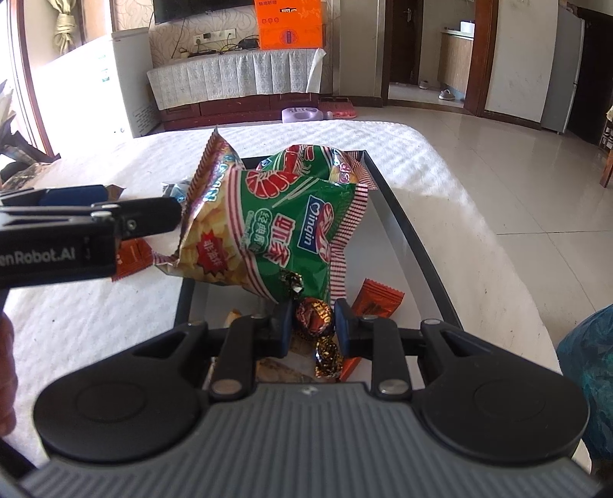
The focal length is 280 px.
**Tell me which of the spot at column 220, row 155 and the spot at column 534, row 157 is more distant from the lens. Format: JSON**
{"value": "spot at column 534, row 157"}

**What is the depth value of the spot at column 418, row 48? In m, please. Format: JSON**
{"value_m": 2.72}

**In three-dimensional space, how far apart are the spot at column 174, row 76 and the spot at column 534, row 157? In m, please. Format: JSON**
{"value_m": 2.62}

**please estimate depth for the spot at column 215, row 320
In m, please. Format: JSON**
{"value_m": 0.20}

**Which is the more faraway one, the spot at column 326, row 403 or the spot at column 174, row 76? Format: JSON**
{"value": "spot at column 174, row 76"}

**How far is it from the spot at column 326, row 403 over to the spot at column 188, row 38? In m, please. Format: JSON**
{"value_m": 2.49}

